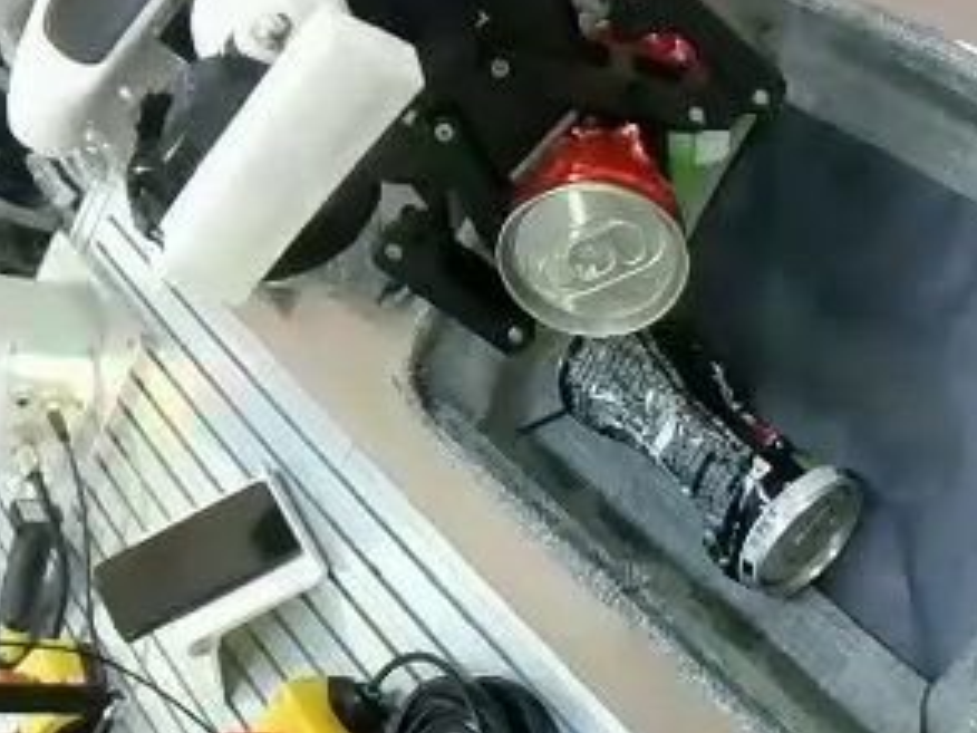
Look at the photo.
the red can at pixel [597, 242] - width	5.0 centimetres
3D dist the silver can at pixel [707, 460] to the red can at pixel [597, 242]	14.3 centimetres
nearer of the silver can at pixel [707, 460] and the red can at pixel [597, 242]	The red can
